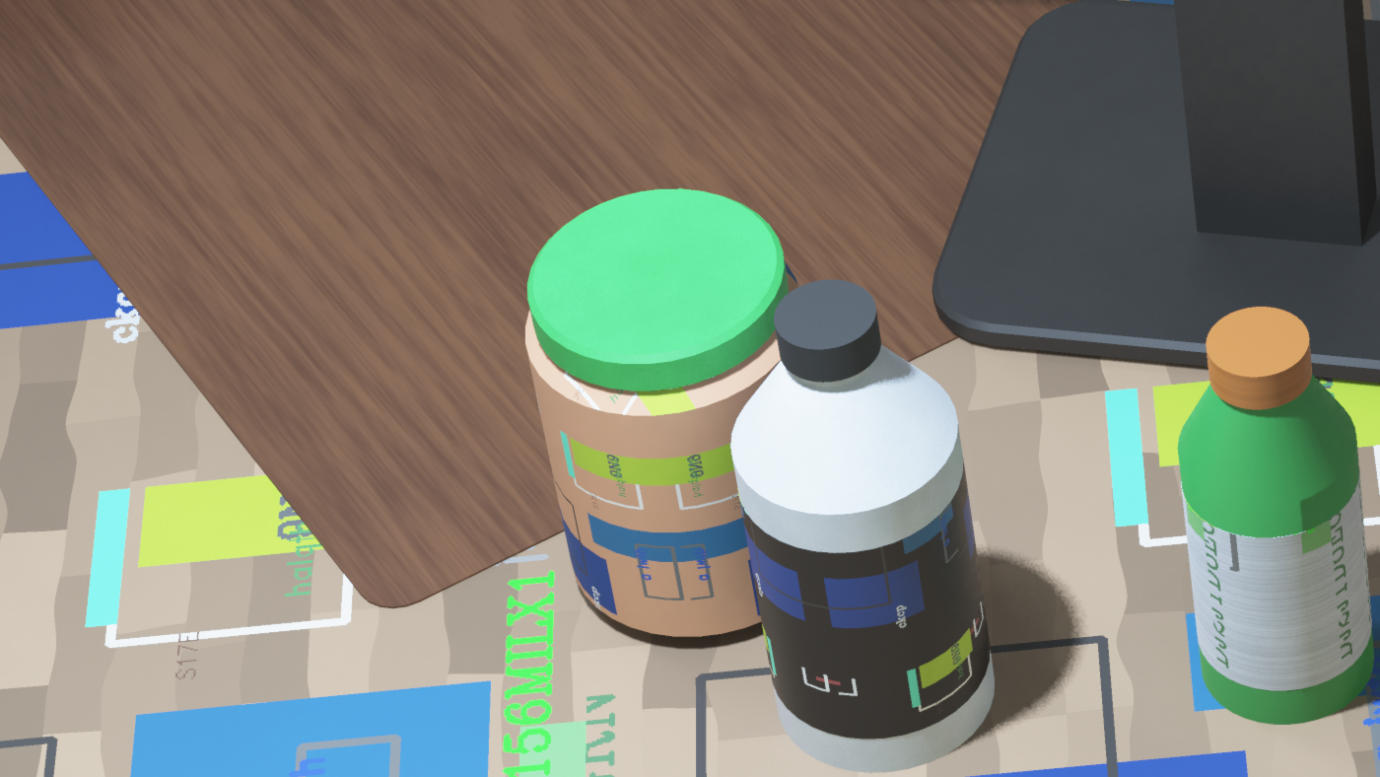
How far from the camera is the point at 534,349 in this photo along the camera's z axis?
1.785 meters

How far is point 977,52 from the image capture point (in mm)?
2021

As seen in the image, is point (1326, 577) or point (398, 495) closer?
point (1326, 577)

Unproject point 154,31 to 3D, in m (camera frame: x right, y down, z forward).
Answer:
(-0.192, -0.128, 2.091)

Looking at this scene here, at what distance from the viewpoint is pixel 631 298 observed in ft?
5.803

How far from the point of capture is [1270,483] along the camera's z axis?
1707 millimetres

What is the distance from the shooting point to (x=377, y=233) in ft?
6.542

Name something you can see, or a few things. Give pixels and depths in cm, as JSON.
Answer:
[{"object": "bottle", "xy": [1275, 528], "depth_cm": 171.5}]

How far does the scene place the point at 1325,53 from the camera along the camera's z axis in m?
1.855

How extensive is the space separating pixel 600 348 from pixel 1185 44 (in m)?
0.238

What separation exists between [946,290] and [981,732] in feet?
0.626

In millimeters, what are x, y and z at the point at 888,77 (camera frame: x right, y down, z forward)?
(69, -107, 2018)

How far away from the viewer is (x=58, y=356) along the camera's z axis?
1971 mm

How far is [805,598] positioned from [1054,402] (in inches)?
7.27

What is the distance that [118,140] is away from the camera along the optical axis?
80.67 inches

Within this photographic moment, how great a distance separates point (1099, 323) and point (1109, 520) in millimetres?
81

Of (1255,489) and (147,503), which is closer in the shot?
(1255,489)

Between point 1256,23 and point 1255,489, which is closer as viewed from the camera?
point 1255,489
